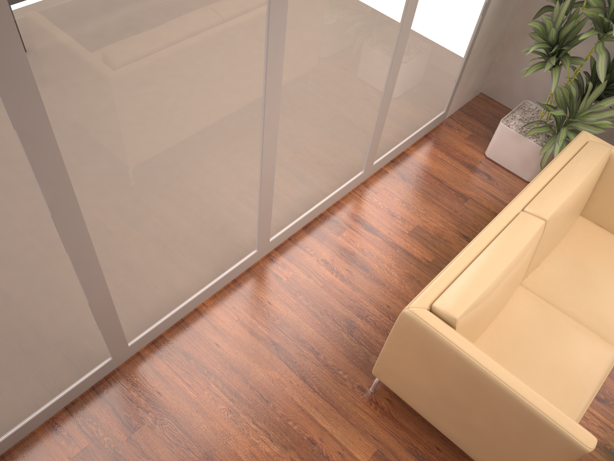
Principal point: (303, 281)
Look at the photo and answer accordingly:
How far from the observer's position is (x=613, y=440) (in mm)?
2814

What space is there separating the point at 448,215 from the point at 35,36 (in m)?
2.84

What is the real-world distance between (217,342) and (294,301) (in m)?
0.51

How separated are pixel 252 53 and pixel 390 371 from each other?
1.54 metres

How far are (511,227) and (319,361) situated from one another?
120 centimetres

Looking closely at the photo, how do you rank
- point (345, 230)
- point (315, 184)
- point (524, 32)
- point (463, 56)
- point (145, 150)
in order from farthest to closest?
point (524, 32) → point (463, 56) → point (345, 230) → point (315, 184) → point (145, 150)

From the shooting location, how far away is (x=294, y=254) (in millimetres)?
3317

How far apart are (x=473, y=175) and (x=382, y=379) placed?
199 centimetres

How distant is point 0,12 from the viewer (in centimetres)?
128

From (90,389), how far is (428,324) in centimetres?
171

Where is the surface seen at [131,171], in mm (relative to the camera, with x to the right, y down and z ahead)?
(-637, -407, 1959)

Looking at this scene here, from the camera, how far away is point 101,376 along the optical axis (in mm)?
2678

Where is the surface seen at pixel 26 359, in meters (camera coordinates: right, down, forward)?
(-1.13, 0.32, 2.17)

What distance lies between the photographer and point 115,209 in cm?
202

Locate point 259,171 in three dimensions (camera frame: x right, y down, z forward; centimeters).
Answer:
(-22, -55, 263)

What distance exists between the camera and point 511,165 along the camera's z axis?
395cm

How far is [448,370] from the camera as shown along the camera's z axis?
2218 millimetres

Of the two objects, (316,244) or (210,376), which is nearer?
(210,376)

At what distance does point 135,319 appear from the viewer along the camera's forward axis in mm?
2610

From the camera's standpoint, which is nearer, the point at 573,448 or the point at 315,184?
the point at 573,448

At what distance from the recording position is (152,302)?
2.62m

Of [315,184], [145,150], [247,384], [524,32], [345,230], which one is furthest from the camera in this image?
[524,32]

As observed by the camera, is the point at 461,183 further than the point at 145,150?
Yes
